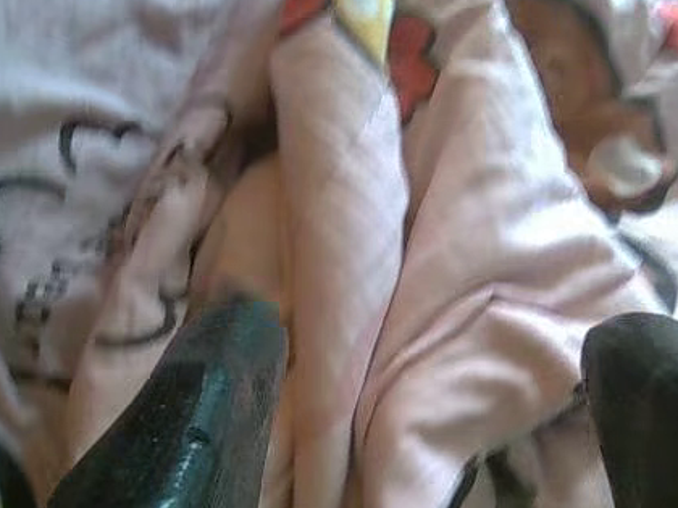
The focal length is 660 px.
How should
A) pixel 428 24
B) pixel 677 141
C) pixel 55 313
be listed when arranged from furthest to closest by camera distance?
pixel 677 141 → pixel 428 24 → pixel 55 313

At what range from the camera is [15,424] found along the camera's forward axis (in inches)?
9.30

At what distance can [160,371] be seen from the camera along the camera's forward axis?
76 millimetres

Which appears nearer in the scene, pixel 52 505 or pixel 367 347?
pixel 52 505

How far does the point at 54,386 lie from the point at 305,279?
103mm

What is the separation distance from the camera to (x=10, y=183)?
25.4 centimetres

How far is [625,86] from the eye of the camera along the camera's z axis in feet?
1.228

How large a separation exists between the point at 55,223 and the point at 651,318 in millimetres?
232

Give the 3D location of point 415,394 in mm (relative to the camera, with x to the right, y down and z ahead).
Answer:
(26, 49, 222)

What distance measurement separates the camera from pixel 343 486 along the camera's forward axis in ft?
0.693

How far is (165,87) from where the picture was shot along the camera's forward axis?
0.306 m

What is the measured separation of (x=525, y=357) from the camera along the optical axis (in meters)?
0.234

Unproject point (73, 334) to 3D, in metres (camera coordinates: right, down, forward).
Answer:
(-0.099, 0.030, 0.245)

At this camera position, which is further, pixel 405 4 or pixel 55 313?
pixel 405 4

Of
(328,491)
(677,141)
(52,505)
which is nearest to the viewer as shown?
(52,505)

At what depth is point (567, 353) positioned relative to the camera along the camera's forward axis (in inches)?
9.26

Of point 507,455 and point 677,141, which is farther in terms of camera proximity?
point 677,141

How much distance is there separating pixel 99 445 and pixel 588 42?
0.370 metres

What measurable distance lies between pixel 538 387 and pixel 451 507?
53 millimetres

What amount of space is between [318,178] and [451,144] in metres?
0.071

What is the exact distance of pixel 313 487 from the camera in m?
0.212

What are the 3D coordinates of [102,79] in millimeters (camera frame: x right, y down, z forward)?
(-100, -74, 286)

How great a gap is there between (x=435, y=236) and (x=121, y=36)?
0.165 m
